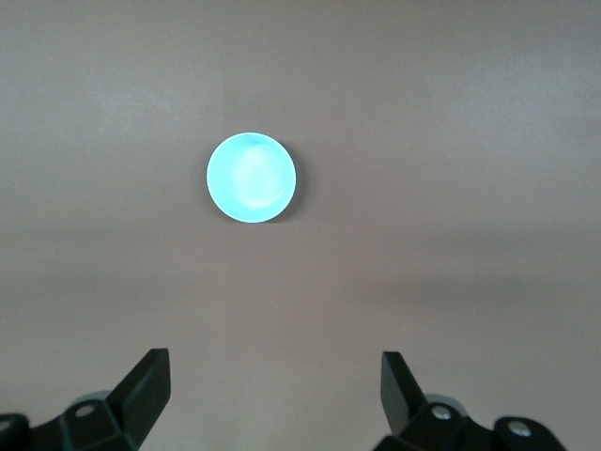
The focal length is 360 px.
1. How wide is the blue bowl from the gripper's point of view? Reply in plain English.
The breadth of the blue bowl is about 12.1 centimeters.
